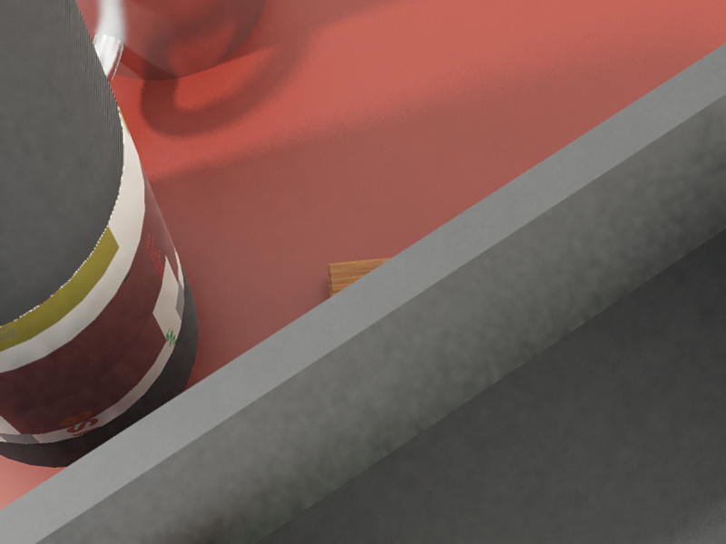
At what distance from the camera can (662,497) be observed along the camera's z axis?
18.74 inches

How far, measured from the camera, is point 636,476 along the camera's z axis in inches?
18.82

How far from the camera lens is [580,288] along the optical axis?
0.435m

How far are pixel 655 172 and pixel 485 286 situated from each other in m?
0.050

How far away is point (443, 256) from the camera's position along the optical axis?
0.325 metres

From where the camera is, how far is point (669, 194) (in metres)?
0.395

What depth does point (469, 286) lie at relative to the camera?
34.5cm

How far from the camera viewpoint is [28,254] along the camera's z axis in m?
0.313

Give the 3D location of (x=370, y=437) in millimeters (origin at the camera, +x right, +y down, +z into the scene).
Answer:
(2, 48, 436)

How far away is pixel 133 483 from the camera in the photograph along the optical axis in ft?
1.030

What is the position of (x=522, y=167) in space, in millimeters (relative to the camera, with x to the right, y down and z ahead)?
(54, -36, 513)

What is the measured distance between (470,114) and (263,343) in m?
0.219

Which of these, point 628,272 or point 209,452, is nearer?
point 209,452

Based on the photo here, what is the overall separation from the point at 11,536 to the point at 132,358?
0.114 meters

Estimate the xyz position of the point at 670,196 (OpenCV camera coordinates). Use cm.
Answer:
(8.1, -2.0, 39.8)

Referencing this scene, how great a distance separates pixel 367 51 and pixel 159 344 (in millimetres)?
147

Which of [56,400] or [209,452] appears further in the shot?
[56,400]

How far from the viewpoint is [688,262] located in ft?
1.638

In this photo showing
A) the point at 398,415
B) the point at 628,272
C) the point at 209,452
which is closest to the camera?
the point at 209,452

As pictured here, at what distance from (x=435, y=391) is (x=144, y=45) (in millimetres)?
157

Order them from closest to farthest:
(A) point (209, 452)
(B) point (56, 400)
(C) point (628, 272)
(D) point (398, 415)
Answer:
(A) point (209, 452), (B) point (56, 400), (D) point (398, 415), (C) point (628, 272)

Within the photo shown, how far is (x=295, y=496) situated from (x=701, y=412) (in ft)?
0.447
